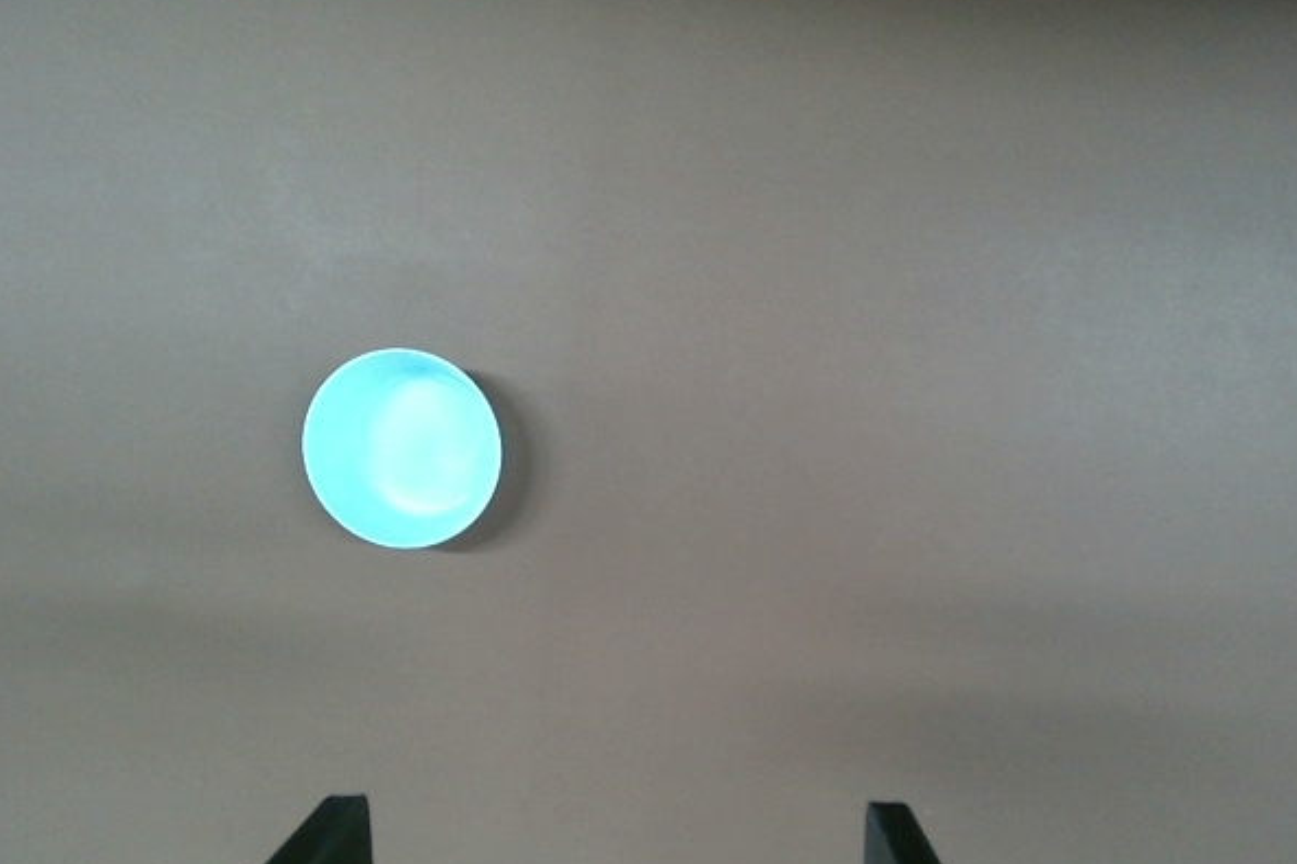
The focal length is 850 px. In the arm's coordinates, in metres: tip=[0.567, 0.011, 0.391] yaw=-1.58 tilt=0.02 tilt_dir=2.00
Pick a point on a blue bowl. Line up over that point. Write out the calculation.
Blue bowl: pixel (401, 447)
Going straight down, the gripper lands at: (669, 530)
Error right in the image ≈ -0.172 m
Error up in the image ≈ 0.056 m
Image right, in the arm's axes = (cos(yaw), sin(yaw)) = (cos(-1.58), sin(-1.58)) = (-0.009, -1.000)
Image up, in the arm's axes = (-sin(yaw), cos(yaw)) = (1.000, -0.009)
Move = error right × image right + error up × image up = -0.172 × (-0.009, -1.000) + 0.056 × (1.000, -0.009) = (0.058, 0.171) m
Target = tip + move = (0.567, 0.011) + (0.058, 0.171) = (0.625, 0.182) m
Length of the move = √(0.058² + 0.171²) = 0.181 m
Lined up to begin with (within 0.02 m)? 0.181 ≥ 0.02, so no
